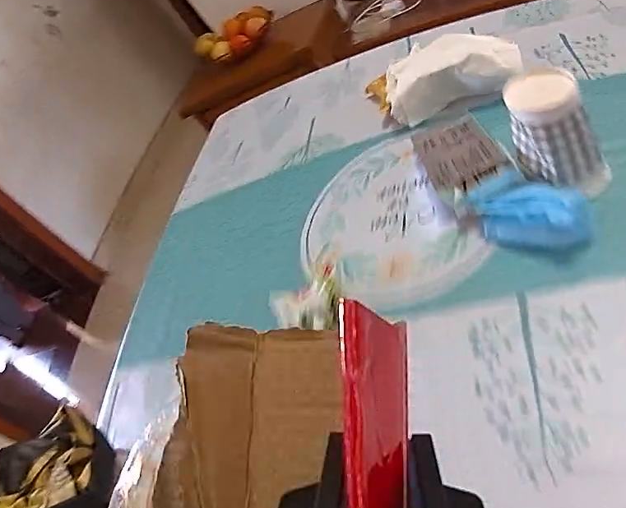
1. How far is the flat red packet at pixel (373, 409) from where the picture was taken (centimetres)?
9.1 cm.
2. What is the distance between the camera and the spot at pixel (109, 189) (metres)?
2.506 m.
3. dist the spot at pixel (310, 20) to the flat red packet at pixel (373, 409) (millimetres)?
1572 mm.
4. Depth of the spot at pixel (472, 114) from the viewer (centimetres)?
46.1 cm.
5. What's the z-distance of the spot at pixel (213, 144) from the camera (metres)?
0.737 m.
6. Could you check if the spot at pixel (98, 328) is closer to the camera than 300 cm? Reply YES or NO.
YES.
